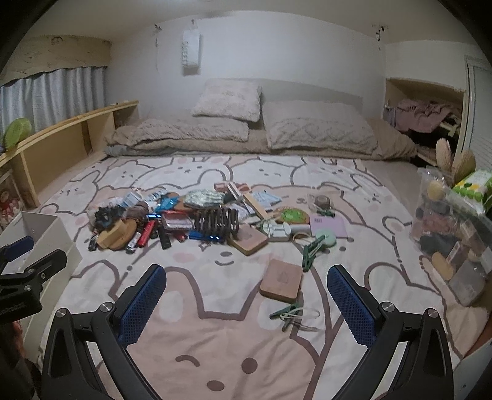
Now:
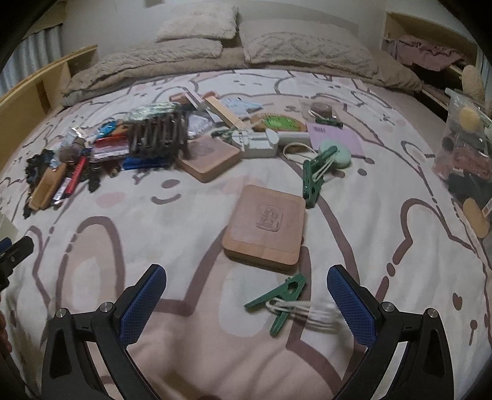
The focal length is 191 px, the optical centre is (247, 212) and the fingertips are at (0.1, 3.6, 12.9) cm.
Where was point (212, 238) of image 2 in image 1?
[254, 285]
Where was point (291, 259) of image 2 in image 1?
[293, 296]
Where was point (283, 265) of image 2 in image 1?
[289, 298]
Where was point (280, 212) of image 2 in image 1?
[289, 273]
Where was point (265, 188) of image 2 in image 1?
[282, 261]
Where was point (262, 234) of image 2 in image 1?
[279, 283]
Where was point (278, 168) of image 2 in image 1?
[289, 249]
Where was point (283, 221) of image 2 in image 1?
[290, 278]
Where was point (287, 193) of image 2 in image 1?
[293, 264]
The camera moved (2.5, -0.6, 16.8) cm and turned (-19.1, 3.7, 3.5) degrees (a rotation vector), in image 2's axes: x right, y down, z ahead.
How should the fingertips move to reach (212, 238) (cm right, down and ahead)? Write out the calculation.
Match in image 1: (254, 285)
Lens distortion: small
Corrected for the turn = (254, 285) rotated by (19.1, -3.7, -3.5) degrees = (244, 218)
Disparity in x = 244 − 212 = 32 px
Pixels from centre = 244 − 247 = -3 px
Depth = (focal length × move right − pixels from centre × move ahead) / disparity = (191 × 2.5 − (-3) × 16.8) / 32 = (477.5 − (-50.4)) / 32 = 527.9 / 32 = 16.5 cm
Right of the camera = (x − centre x) × depth / focal length = (212 − 247) × 16.5 / 191 = -3.0 cm
Down from the camera = (y − centre y) × depth / focal length = (238 − 212) × 16.5 / 191 = 2.2 cm
Offset = (right, down, depth) − fingertips = (-3.0, 2.2, 16.5) − (0.1, 3.6, 12.9) = (-3.1, -1.4, 3.6) cm
Between the fingers? no
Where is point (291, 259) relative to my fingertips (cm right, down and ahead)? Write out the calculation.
Match in image 1: (293, 296)
Lens distortion: too large to triangulate
Depth ≈ 14.3 cm
Right of the camera ≈ 3.4 cm
Down from the camera ≈ 3.7 cm
Offset = (right, down, depth) − fingertips = (3.4, 3.7, 14.3) − (0.1, 3.6, 12.9) = (3.3, 0.1, 1.4) cm
Between the fingers? maybe
